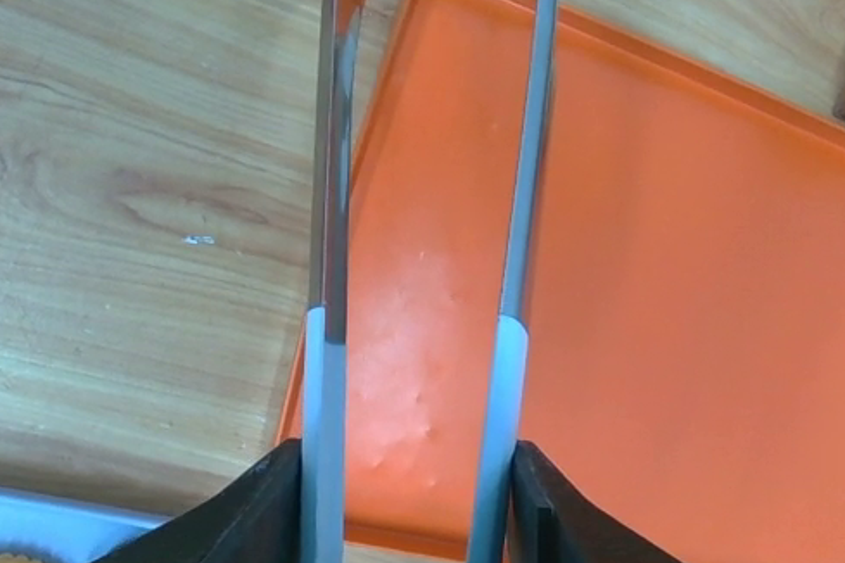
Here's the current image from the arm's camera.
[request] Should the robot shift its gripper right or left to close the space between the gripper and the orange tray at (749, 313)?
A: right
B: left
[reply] A
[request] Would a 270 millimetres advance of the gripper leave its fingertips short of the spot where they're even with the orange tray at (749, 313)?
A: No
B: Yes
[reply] A
